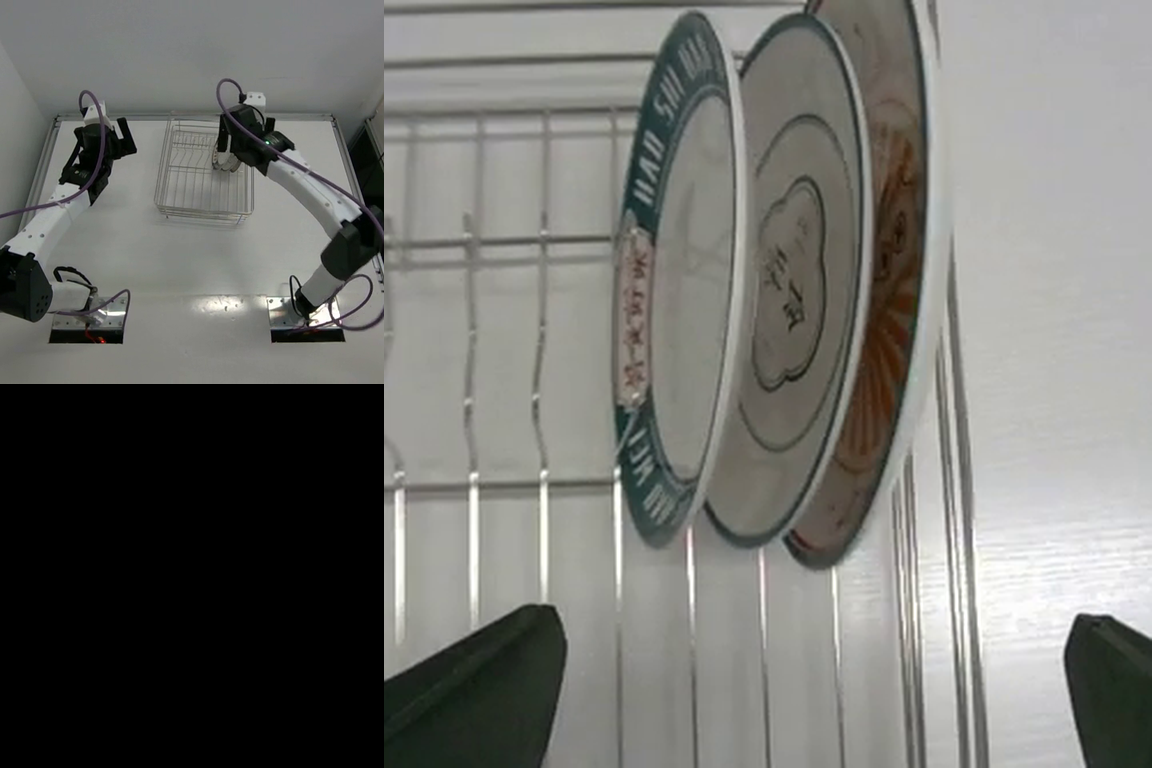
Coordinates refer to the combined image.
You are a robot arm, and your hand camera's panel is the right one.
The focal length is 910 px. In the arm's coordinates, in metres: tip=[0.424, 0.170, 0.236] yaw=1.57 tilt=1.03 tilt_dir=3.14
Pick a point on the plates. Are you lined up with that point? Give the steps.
Plates: at (773, 286)
Where the gripper would land, going straight down: (818, 652)
Error right in the image ≈ -0.014 m
Error up in the image ≈ 0.131 m
Image right, in the arm's axes = (cos(yaw), sin(yaw)) = (cos(1.57), sin(1.57)) = (0.001, 1.000)
Image up, in the arm's axes = (-sin(yaw), cos(yaw)) = (-1.000, 0.001)
Move = error right * image right + error up * image up = -0.014 * (0.001, 1.000) + 0.131 * (-1.000, 0.001) = (-0.131, -0.014) m
New position = tip + move = (0.424, 0.170) + (-0.131, -0.014) = (0.293, 0.156) m
Distance to move = sqrt((-0.131)^2 + (-0.014)^2) = 0.132 m
Lined up (within 0.02 m)? 0.132 >= 0.02, so no
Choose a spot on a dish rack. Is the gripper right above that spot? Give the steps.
Dish rack: at (396, 242)
Where the gripper would land, going straight down: (818, 652)
Error right in the image ≈ -0.184 m
Error up in the image ≈ 0.181 m
Image right, in the arm's axes = (cos(yaw), sin(yaw)) = (cos(1.57), sin(1.57)) = (0.001, 1.000)
Image up, in the arm's axes = (-sin(yaw), cos(yaw)) = (-1.000, 0.001)
Move = error right * image right + error up * image up = -0.184 * (0.001, 1.000) + 0.181 * (-1.000, 0.001) = (-0.181, -0.184) m
New position = tip + move = (0.424, 0.170) + (-0.181, -0.184) = (0.243, -0.014) m
Distance to move = sqrt((-0.181)^2 + (-0.184)^2) = 0.258 m
Lined up (within 0.02 m)? 0.258 >= 0.02, so no
